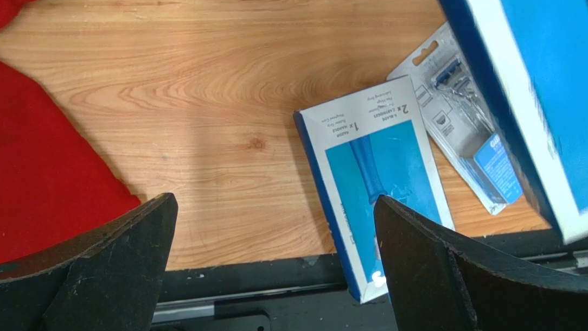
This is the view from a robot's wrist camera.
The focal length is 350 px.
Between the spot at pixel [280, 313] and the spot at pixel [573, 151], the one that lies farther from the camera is the spot at pixel [280, 313].
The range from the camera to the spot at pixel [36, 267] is 70 millimeters.
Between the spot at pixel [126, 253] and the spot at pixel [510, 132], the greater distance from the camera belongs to the spot at pixel [510, 132].
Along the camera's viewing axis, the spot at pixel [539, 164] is 164 millimeters out.
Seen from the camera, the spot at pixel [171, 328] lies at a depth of 324 millimeters.
